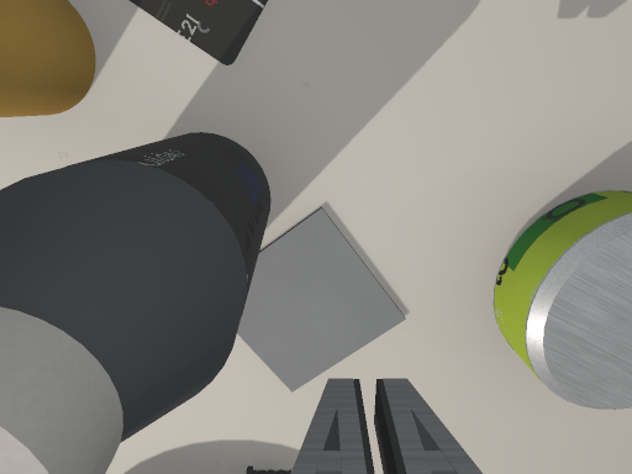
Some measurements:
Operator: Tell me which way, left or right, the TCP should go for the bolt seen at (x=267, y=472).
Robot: left
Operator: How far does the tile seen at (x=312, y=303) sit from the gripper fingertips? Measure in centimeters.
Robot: roughly 9.8 centimeters
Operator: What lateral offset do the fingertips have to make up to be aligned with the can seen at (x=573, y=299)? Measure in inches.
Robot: right: 3.2 inches
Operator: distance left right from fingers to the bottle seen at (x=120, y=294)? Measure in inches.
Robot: left: 1.4 inches
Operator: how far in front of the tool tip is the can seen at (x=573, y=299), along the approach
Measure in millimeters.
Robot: roughly 64 millimeters
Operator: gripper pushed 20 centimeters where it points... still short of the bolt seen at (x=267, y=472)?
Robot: no
